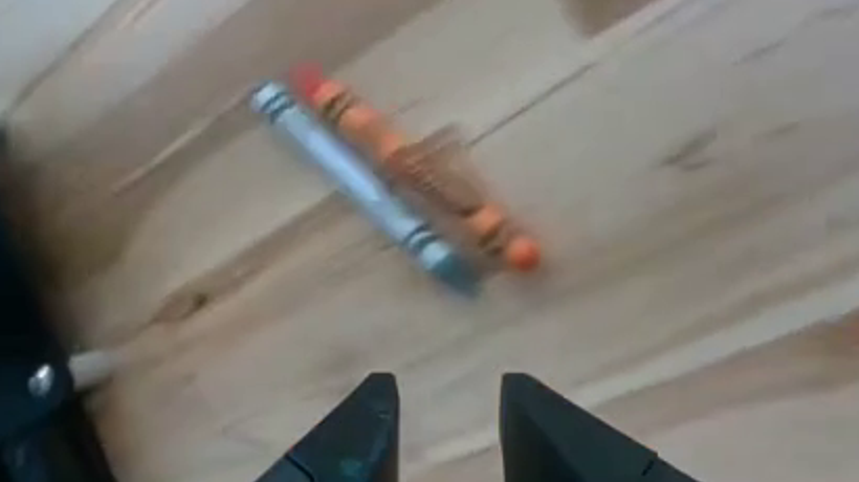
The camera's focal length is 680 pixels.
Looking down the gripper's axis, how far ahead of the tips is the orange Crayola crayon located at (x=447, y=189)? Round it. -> 9 centimetres more.
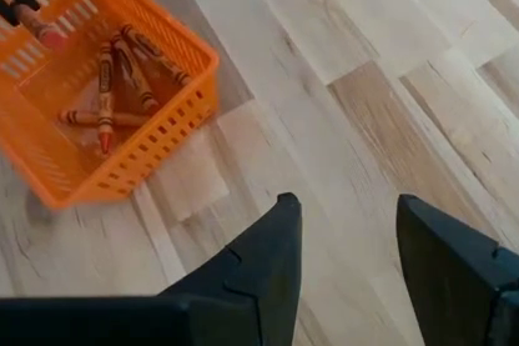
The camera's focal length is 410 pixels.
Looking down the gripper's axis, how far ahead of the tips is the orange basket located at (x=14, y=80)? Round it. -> 18 centimetres more.
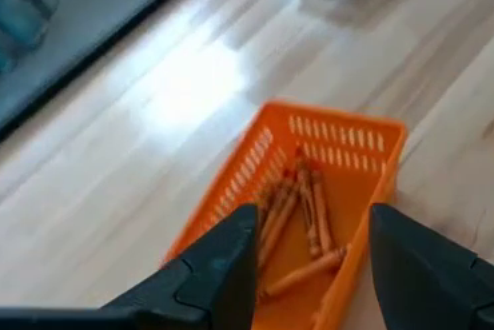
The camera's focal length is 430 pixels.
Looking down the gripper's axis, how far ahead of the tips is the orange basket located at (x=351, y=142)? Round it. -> 19 centimetres more.
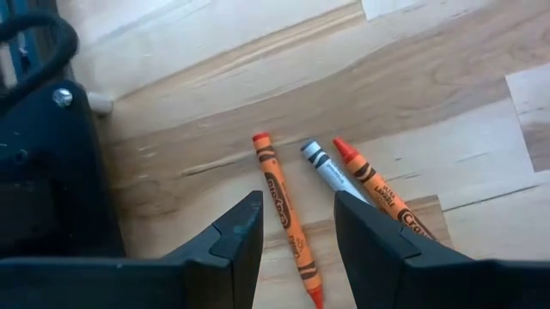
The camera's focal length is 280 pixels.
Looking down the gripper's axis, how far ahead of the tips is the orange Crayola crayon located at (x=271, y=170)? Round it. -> 3 centimetres more.
